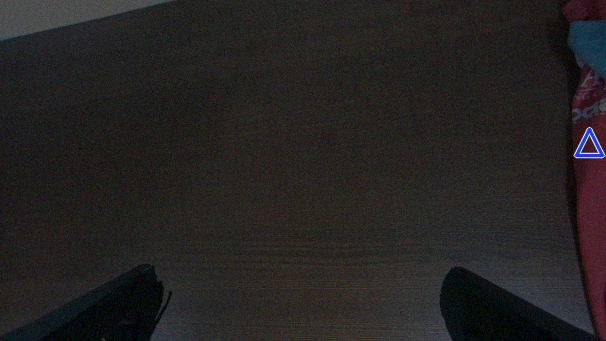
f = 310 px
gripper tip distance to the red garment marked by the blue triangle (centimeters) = 39.1
